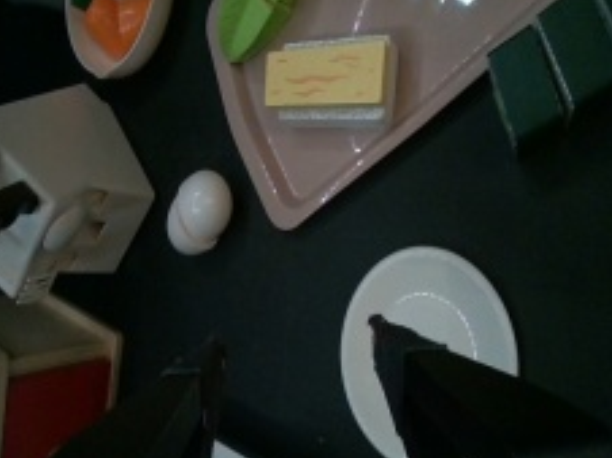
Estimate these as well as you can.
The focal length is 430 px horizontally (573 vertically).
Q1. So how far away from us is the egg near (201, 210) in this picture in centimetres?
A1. 30.1 centimeters.

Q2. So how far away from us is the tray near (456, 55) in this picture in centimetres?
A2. 26.7 centimeters.

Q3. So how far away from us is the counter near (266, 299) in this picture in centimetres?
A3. 32.2 centimeters.

